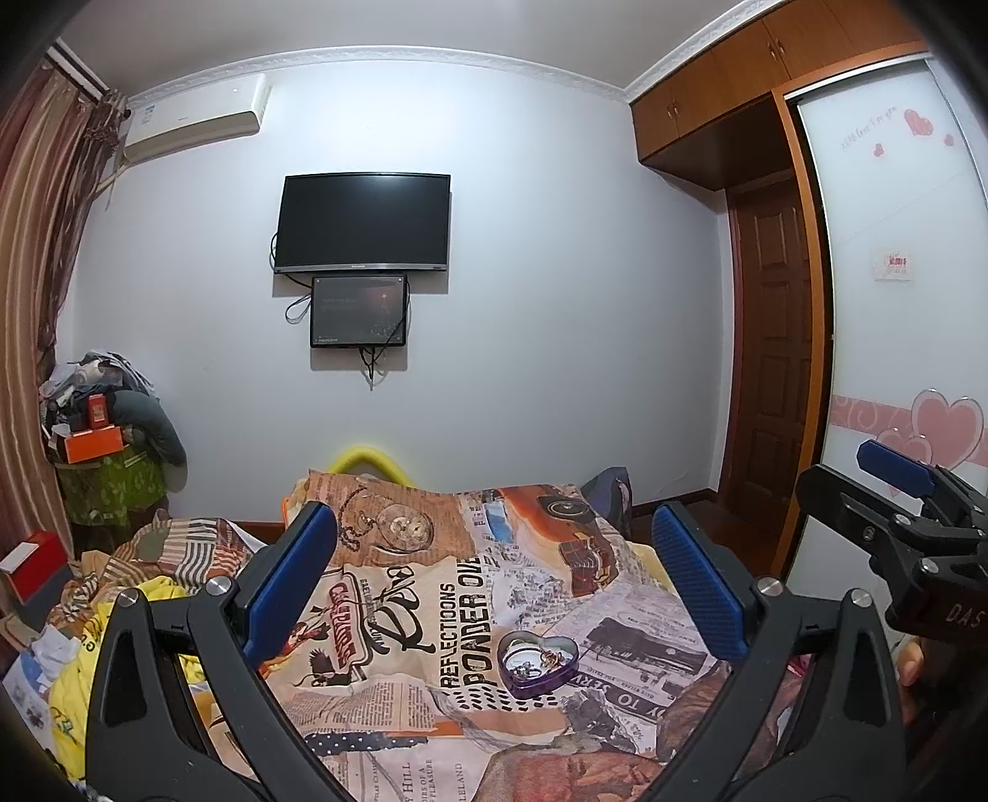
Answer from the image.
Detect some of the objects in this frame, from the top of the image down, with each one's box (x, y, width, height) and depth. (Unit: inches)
- brown wooden door: [631, 81, 48, 79]; 60.1 in
- black flat-screen television: [274, 173, 177, 100]; 52.5 in
- brown wooden door: [721, 178, 90, 360]; 68.3 in
- small black monitor: [310, 273, 98, 75]; 54.8 in
- purple heart-shaped tin: [498, 630, 81, 70]; 14.7 in

